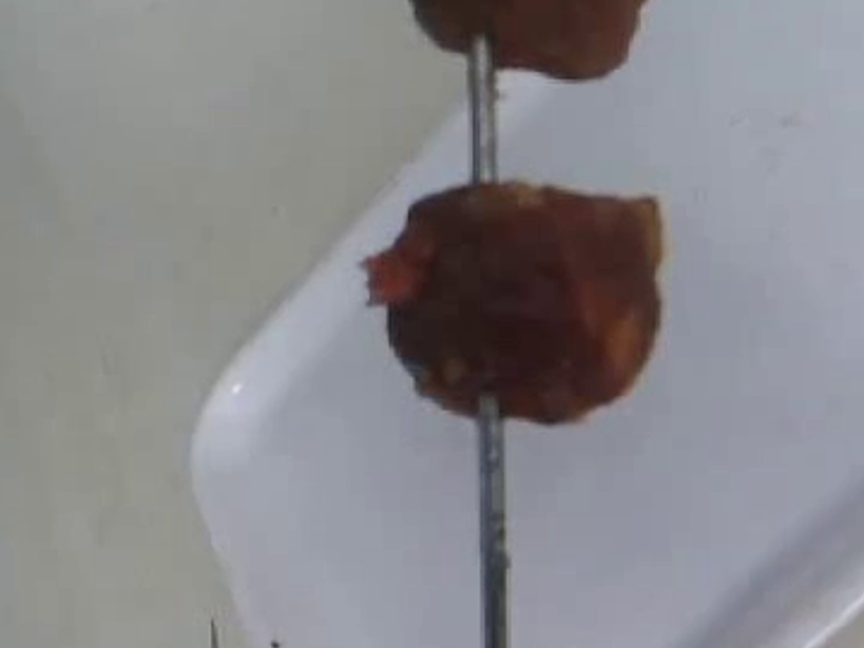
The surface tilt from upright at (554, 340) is 38°.
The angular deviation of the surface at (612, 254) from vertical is 19°.
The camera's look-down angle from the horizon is 39°.
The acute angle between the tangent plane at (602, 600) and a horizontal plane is 1°.
